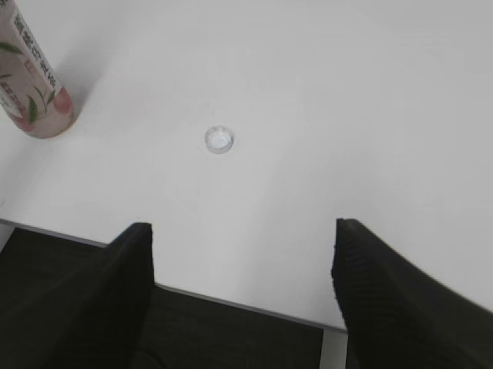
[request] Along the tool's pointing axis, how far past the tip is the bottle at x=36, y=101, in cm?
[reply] Approximately 27 cm
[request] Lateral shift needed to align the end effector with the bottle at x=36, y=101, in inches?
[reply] Left 8 in
